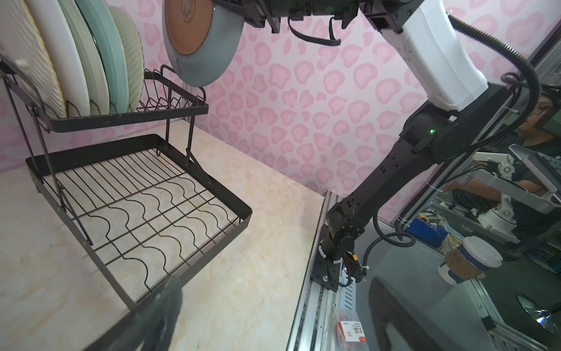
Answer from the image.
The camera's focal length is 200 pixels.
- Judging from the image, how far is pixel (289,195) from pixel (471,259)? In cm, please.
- 55.9 centimetres
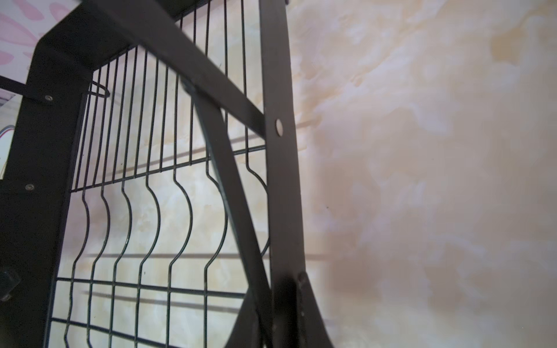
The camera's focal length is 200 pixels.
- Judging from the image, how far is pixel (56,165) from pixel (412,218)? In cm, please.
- 35.5 centimetres
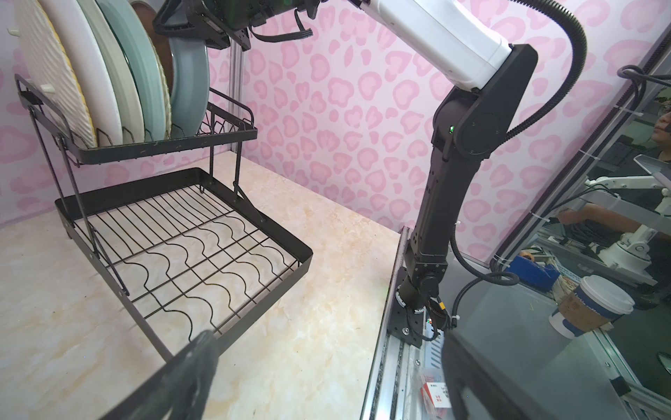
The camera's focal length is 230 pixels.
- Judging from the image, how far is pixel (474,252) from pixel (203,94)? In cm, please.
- 83.2 centimetres
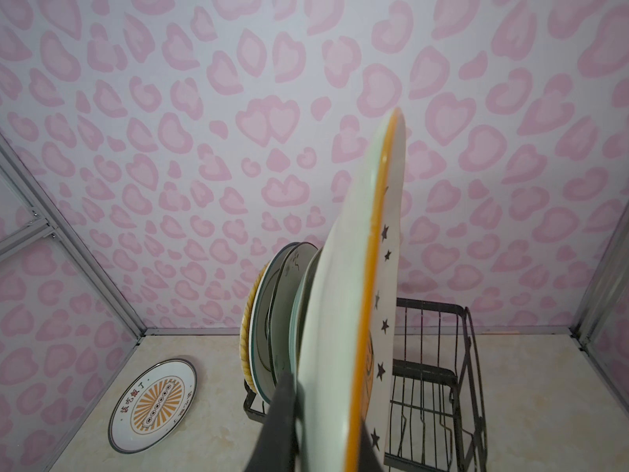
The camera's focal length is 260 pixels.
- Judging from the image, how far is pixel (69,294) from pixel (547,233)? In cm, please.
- 111.3 centimetres
